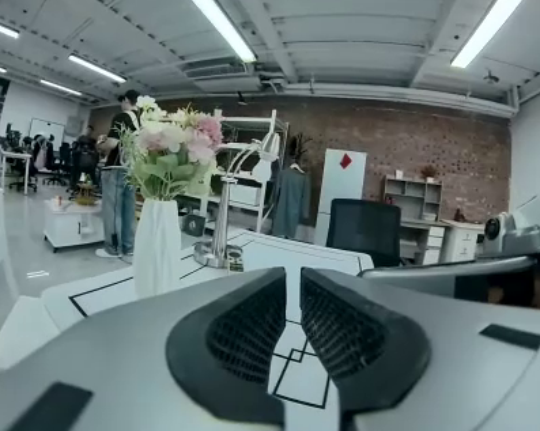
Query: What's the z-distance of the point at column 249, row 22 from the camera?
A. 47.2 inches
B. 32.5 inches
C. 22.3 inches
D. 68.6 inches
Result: D. 68.6 inches
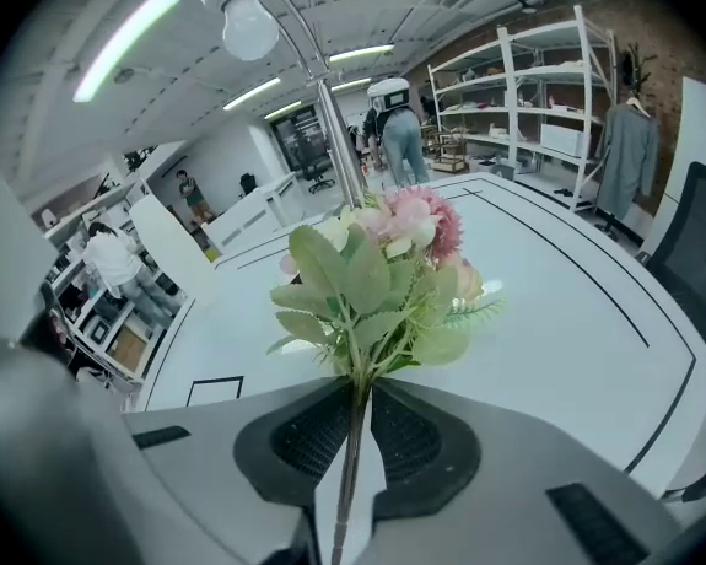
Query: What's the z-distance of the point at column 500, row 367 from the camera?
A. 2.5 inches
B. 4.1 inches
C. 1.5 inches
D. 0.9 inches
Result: B. 4.1 inches
